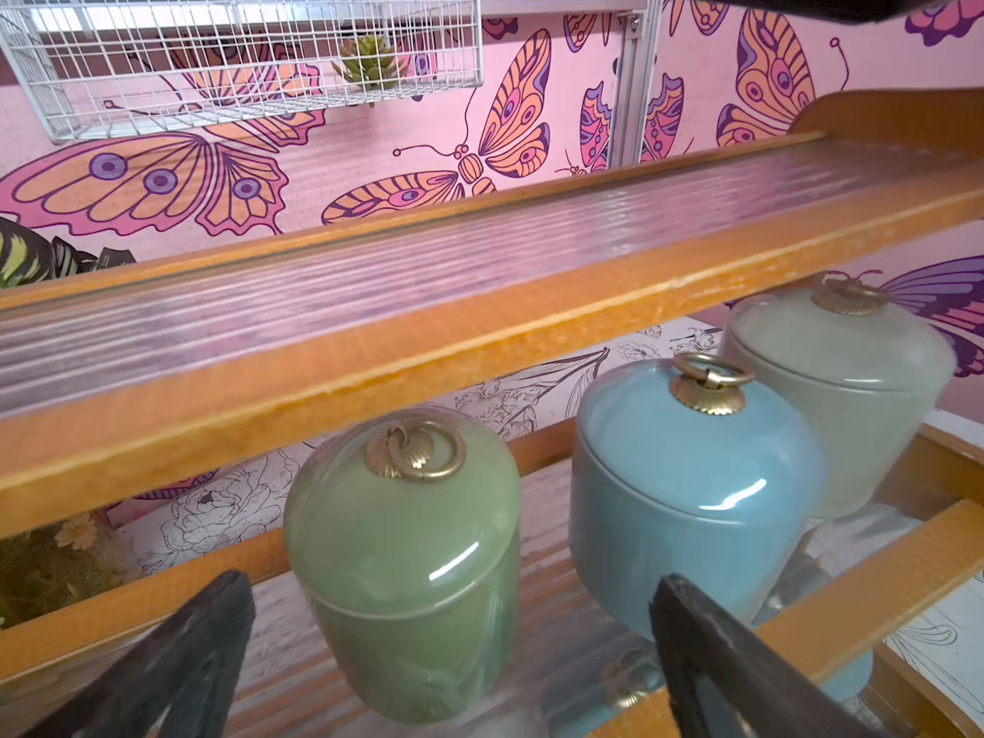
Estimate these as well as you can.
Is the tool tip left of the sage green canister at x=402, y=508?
no
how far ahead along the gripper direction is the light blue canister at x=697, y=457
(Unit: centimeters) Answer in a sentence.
The gripper's remaining advance to be level with the light blue canister at x=697, y=457 is 3.8 cm.
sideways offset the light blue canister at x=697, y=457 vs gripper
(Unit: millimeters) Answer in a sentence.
Compared with the fingertips, the light blue canister at x=697, y=457 sits off to the side by 74 mm to the right.
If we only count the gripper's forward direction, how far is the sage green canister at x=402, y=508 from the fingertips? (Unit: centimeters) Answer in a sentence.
Along the tool axis, the sage green canister at x=402, y=508 sits beyond the tool tip by 2.3 cm.
